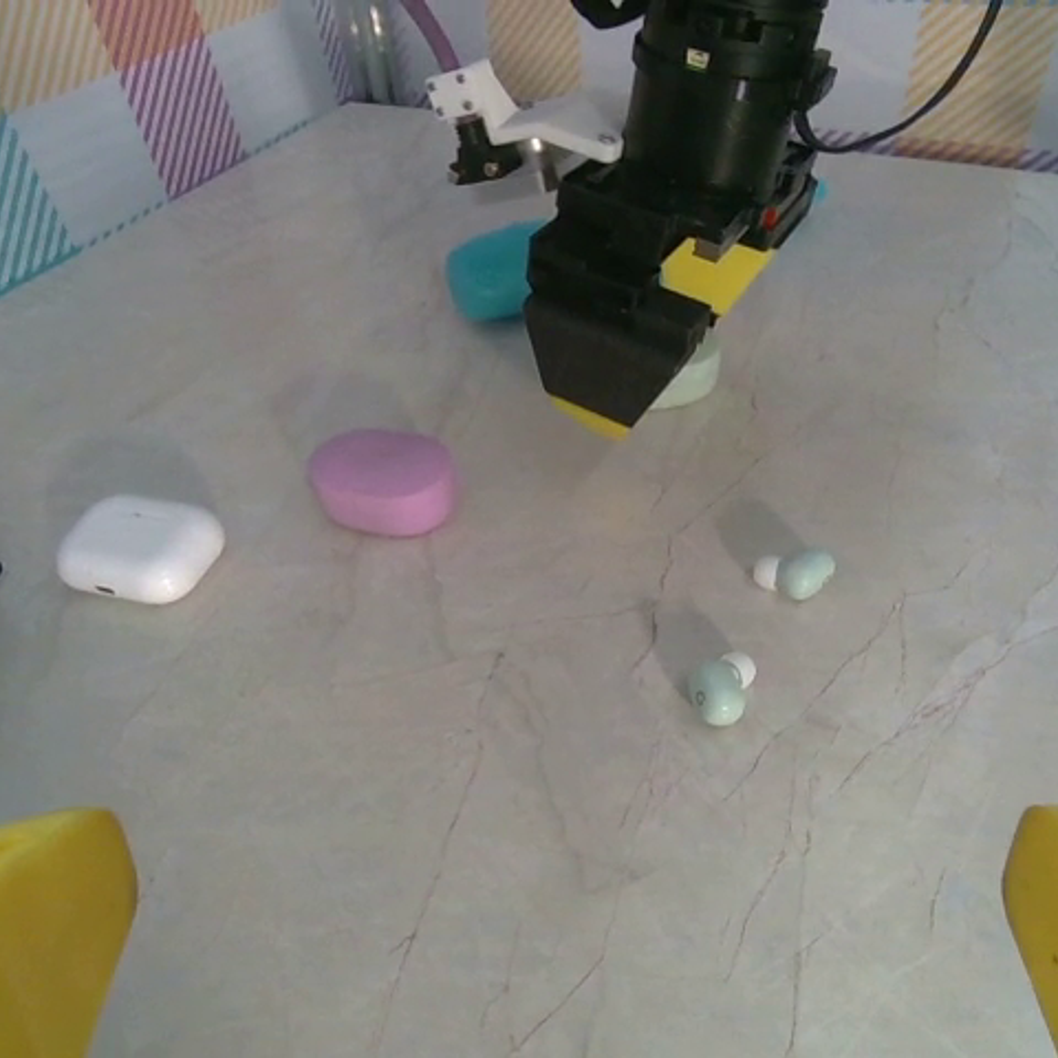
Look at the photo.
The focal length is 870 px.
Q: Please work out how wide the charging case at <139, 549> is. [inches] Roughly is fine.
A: My estimate is 2 in.
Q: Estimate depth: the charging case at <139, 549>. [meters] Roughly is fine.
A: 0.32 m from the camera.
